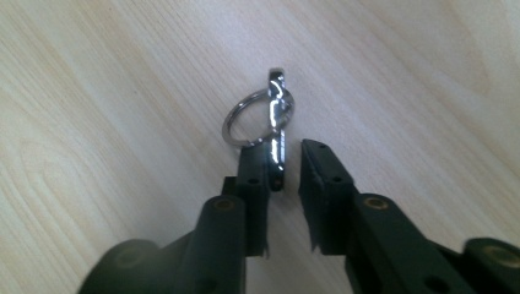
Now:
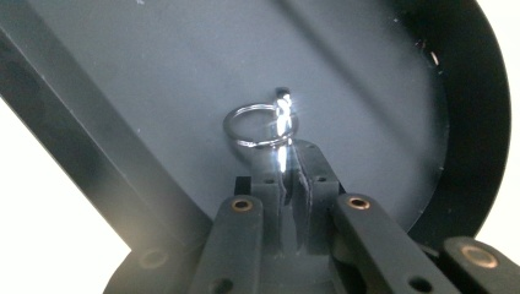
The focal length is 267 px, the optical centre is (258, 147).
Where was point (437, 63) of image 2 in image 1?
out of view
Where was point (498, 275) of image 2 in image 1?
on the gripper
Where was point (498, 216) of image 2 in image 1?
out of view
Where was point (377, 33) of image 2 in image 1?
out of view
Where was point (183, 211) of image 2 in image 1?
out of view
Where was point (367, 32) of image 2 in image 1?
out of view
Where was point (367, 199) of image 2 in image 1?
on the gripper
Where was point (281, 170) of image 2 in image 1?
moved
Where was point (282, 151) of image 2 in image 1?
moved
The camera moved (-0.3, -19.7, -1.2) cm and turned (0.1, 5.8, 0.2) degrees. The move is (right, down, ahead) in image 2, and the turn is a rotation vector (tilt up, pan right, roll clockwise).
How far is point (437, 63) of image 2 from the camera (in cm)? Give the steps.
Same point in image 1: out of view, so can't triangulate
Estimated depth ≈ 12.4 cm
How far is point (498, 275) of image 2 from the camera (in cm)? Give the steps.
Same point in image 1: it moves with the camera, so can't triangulate
Estimated depth ≈ 5.1 cm
